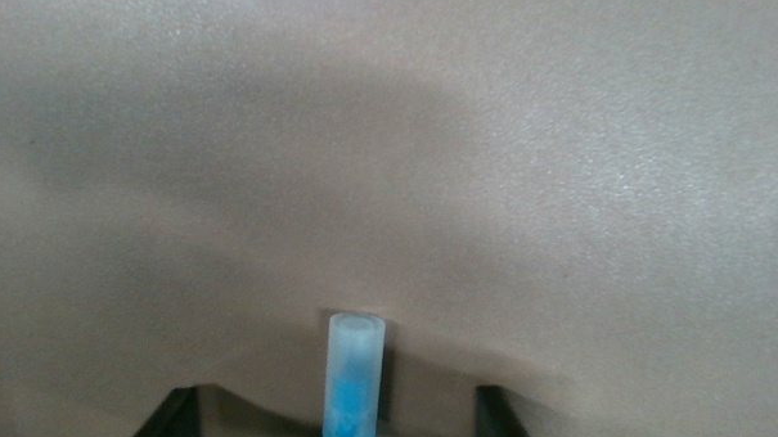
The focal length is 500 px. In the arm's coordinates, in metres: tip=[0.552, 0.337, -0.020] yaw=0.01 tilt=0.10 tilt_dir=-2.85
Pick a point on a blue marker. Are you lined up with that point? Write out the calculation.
Blue marker: at (347, 422)
Spot straight below the gripper: (336, 397)
Offset right in the picture ≈ 0.007 m
Offset up in the picture ≈ 0.009 m (measured in the arm's xy plane; from this camera angle, the point appears below the landing spot)
Picture right, in the arm's axes = (cos(yaw), sin(yaw)) = (cos(0.01), sin(0.01)) = (1.000, 0.010)
Picture up, in the arm's axes = (-sin(yaw), cos(yaw)) = (-0.010, 1.000)
Move = offset right · picture right + offset up · picture up = 0.007 · (1.000, 0.010) + 0.009 · (-0.010, 1.000) = (0.007, 0.009) m
New position = tip + move = (0.552, 0.337) + (0.007, 0.009) = (0.559, 0.346) m
Distance to move = √(0.007² + 0.009²) = 0.011 m
Lined up (within 0.02 m)? 0.011 < 0.02, so yes
